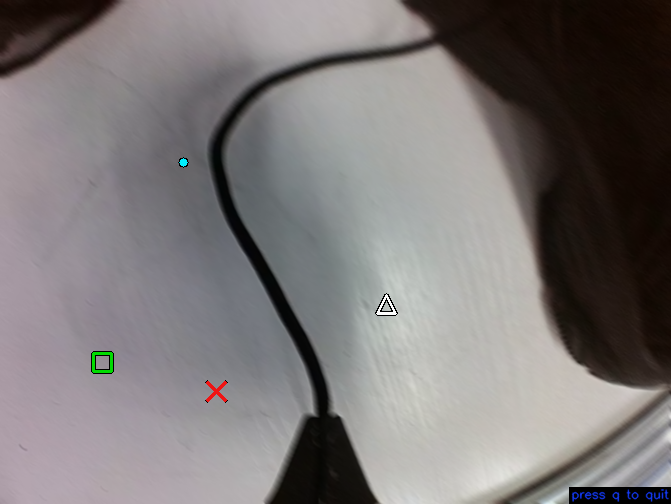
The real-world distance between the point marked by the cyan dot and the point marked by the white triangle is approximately 4 inches.
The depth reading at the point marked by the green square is 5 inches.
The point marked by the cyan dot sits 5 inches from the camera.
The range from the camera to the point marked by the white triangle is 5 inches.
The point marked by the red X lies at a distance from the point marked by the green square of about 2 inches.
